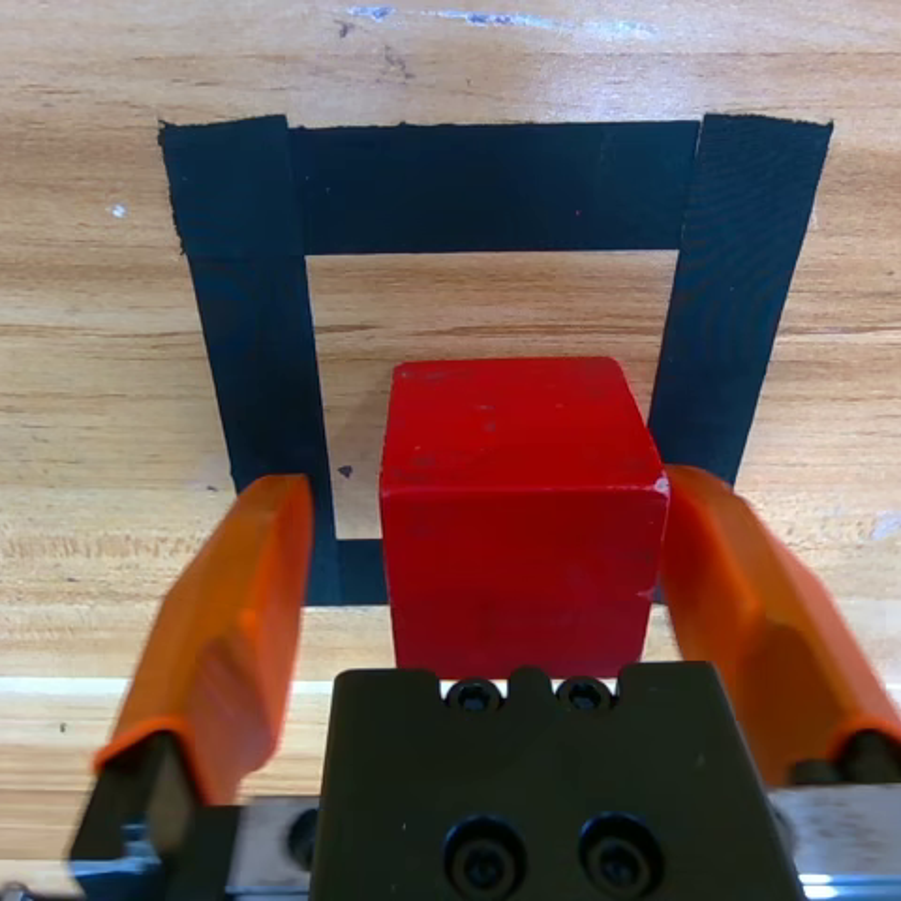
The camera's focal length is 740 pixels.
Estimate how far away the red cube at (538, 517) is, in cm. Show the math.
Physical size ≈ 3.9 cm
Endpoints: (382, 521), (665, 514)
Size in the image = √((665 - 382)² + (521 - 514)²) = 283 px
Depth = focal length × physical size / size in the image = 740 × 3.9 / 283 = 10.2 cm
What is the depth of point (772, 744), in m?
0.098
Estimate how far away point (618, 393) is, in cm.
12.1
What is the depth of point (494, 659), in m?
0.120
